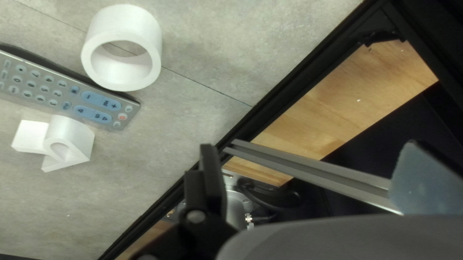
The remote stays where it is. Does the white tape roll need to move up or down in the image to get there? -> Down
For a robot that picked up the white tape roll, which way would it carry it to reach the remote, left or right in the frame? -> Left
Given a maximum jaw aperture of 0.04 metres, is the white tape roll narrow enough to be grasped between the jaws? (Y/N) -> N
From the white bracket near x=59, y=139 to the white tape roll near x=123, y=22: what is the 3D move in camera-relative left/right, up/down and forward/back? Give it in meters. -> 0.086 metres right, 0.088 metres up and 0.092 metres back
